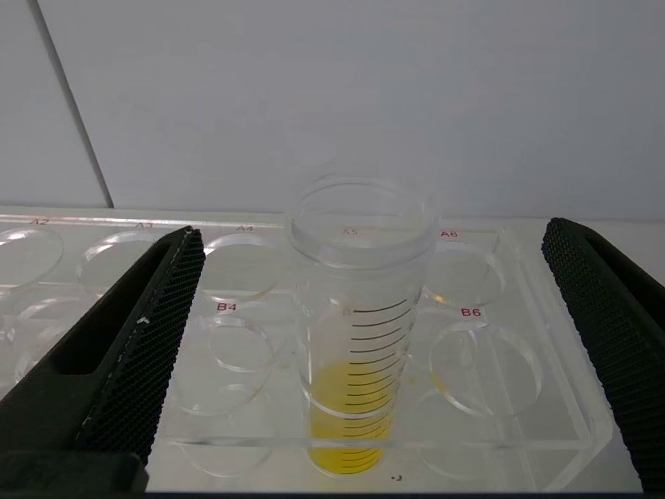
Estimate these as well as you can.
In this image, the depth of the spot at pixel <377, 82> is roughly 9.0 inches.
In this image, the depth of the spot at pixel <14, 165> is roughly 10.3 inches.
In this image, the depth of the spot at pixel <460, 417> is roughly 7.2 inches.
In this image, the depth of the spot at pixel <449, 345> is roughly 8.2 inches.
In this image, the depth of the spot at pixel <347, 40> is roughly 8.5 inches.
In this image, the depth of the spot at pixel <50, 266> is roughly 9.4 inches.
